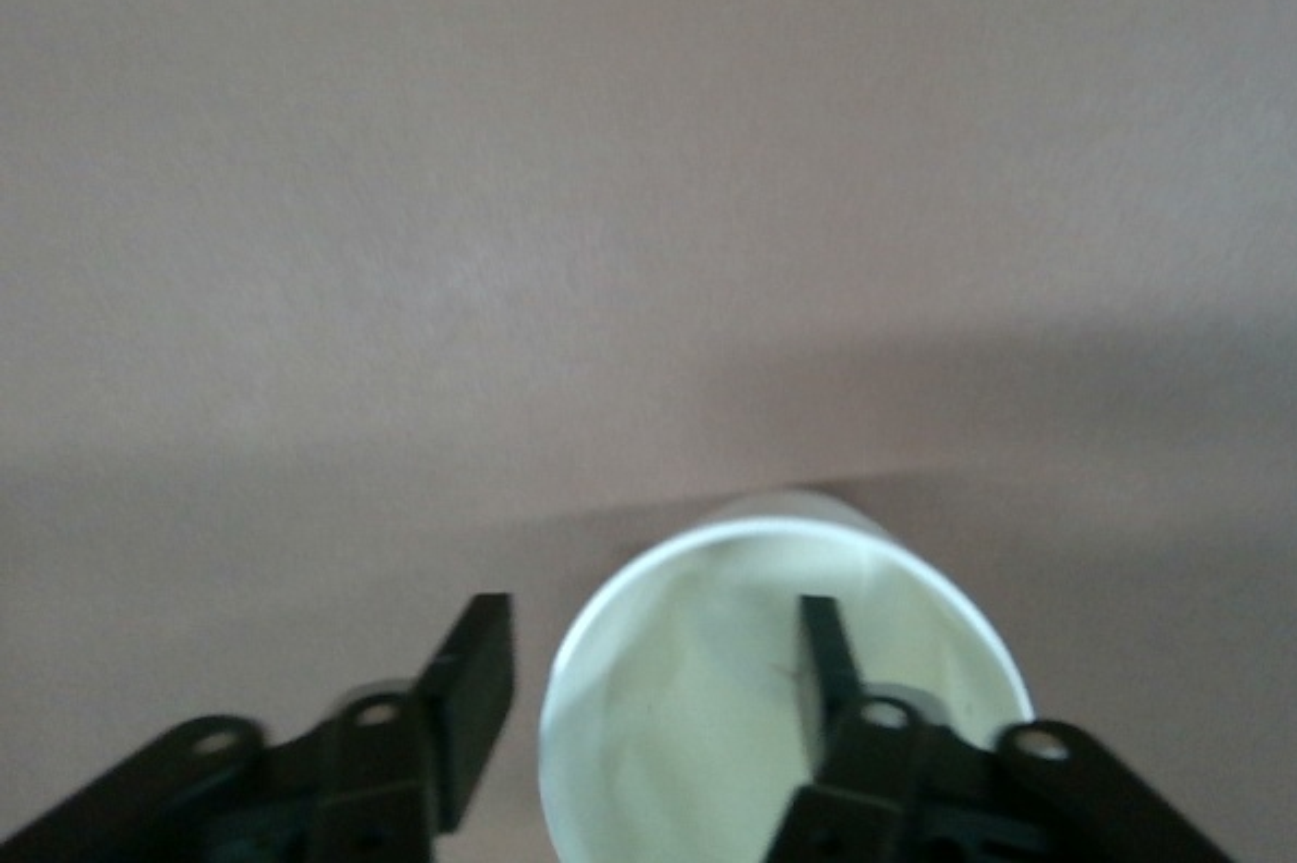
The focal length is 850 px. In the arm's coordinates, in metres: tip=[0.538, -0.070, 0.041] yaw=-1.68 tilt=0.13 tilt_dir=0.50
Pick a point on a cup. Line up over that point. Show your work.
Cup: at (670, 742)
Going straight down, the gripper lands at: (663, 638)
Error right in the picture ≈ 0.003 m
Error up in the picture ≈ -0.018 m
Picture right, in the arm's axes = (cos(yaw), sin(yaw)) = (cos(-1.68), sin(-1.68)) = (-0.109, -0.994)
Picture up, in the arm's axes = (-sin(yaw), cos(yaw)) = (0.994, -0.109)
Move = error right · picture right + error up · picture up = 0.003 · (-0.109, -0.994) + (-0.018) · (0.994, -0.109) = (-0.018, -0.001) m
Target = tip + move = (0.538, -0.070) + (-0.018, -0.001) = (0.520, -0.071) m
Distance to move = √((-0.018)² + (-0.001)²) = 0.018 m
Already lined up (within 0.02 m)? 0.018 < 0.02, so yes
